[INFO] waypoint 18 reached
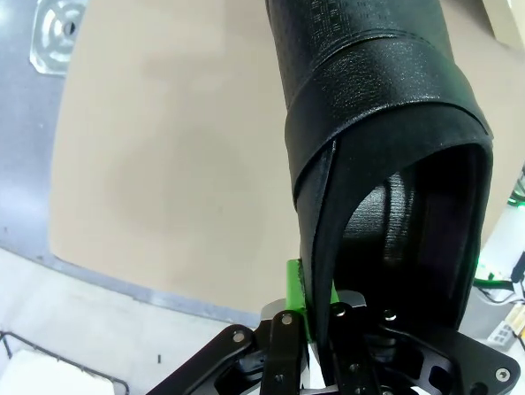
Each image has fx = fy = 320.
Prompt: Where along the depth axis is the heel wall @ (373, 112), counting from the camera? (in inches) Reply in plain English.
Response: In this image, the depth of the heel wall @ (373, 112) is roughly 3.2 inches.

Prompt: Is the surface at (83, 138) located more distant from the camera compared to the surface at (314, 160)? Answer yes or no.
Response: yes

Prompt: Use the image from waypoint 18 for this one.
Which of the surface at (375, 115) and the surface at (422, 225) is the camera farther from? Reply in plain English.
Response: Measured from the camera, the farther of the surface at (375, 115) and the surface at (422, 225) is the surface at (422, 225).

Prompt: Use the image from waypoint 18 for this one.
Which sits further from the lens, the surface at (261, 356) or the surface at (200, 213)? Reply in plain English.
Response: Depth comparison of the surface at (200, 213) and the surface at (261, 356): the farther is the surface at (200, 213).

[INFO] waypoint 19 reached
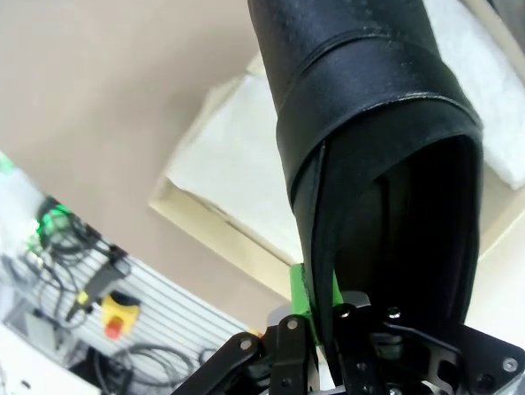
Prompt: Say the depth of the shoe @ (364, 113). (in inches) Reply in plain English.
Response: From the viewpoint of this photo, the shoe @ (364, 113) is 3.2 inches away.

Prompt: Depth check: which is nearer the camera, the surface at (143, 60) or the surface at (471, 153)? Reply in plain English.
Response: In the depth comparison of the surface at (143, 60) and the surface at (471, 153), the closer one is the surface at (471, 153).

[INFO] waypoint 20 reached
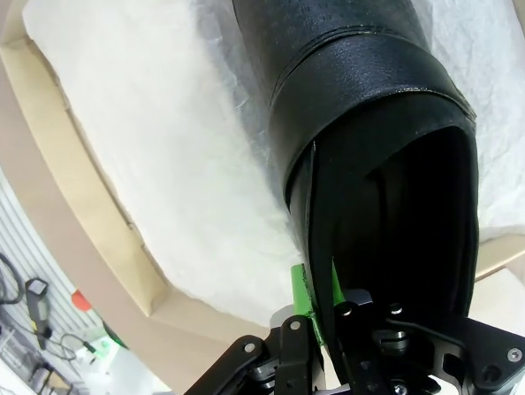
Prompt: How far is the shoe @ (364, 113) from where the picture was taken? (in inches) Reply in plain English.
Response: The camera sees the shoe @ (364, 113) at a depth of 3.3 inches.

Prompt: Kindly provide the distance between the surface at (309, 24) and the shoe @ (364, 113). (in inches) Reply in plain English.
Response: The distance separating the surface at (309, 24) and the shoe @ (364, 113) is roughly 1.6 inches.

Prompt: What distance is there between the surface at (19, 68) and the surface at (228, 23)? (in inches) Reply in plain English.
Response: Between the surface at (19, 68) and the surface at (228, 23), the distance is 10.3 inches.

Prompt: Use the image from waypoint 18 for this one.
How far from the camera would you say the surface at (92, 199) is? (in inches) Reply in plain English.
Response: The surface at (92, 199) has a depth from the camera of 12.7 inches.

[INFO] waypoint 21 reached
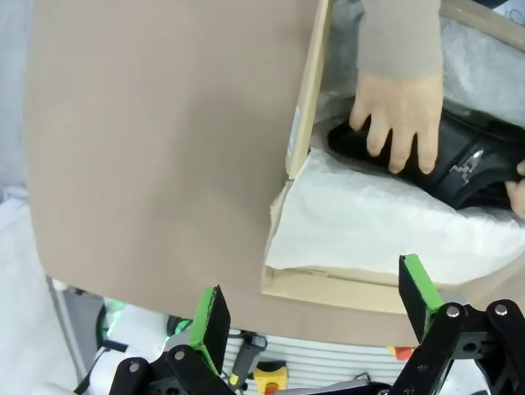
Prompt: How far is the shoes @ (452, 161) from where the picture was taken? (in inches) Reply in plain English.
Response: The camera is separated from the shoes @ (452, 161) by 12.9 inches.

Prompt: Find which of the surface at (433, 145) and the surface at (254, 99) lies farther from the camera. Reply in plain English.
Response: Seen from the camera, of the surface at (433, 145) and the surface at (254, 99) the further one is the surface at (254, 99).

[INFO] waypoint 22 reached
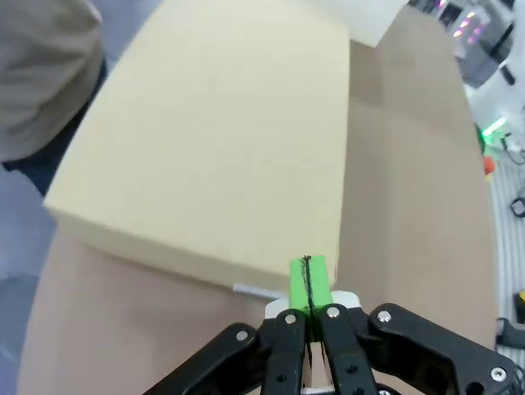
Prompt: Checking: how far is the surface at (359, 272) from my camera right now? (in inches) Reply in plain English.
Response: From the look of it, the surface at (359, 272) is 13.5 inches from the camera.

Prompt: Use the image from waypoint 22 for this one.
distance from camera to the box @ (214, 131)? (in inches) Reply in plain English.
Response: The distance from the camera to the box @ (214, 131) is 9.6 inches.

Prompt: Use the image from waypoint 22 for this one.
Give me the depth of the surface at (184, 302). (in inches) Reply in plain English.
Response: The range from the camera to the surface at (184, 302) is 11.8 inches.

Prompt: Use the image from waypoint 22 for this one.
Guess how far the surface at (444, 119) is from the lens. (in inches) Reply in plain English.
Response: The surface at (444, 119) is at a depth of 19.5 inches.

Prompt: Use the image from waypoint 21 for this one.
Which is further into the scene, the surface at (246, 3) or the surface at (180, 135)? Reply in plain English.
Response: Comparing how far the surface at (246, 3) and the surface at (180, 135) are from the camera, the farther is the surface at (180, 135).

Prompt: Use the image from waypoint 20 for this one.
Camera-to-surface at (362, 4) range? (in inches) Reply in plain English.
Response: The depth of the surface at (362, 4) is 3.8 inches.

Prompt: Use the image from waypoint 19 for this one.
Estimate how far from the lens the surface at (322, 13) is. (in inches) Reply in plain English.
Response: The depth at the surface at (322, 13) is 3.7 inches.

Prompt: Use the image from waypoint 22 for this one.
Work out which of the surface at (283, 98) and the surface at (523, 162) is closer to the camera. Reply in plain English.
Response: Of the surface at (283, 98) and the surface at (523, 162), nearest the camera position is the surface at (283, 98).

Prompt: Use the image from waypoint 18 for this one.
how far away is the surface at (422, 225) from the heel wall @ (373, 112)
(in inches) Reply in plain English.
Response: The 3D distance between the heel wall @ (373, 112) and the surface at (422, 225) comes to 3.1 inches.

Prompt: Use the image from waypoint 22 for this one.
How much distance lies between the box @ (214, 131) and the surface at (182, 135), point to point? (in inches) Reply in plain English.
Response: The estimated distance from the surface at (182, 135) to the box @ (214, 131) is 1.0 inches.

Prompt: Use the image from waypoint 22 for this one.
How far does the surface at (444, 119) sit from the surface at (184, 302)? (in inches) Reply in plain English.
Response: The distance of the surface at (184, 302) from the surface at (444, 119) is about 20.1 inches.

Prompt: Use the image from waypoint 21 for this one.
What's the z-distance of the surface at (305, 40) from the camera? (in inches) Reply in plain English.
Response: The depth at the surface at (305, 40) is 14.4 inches.

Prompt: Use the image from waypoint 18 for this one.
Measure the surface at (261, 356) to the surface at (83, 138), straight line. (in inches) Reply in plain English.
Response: A straight line from the surface at (261, 356) to the surface at (83, 138) would be 11.7 inches long.

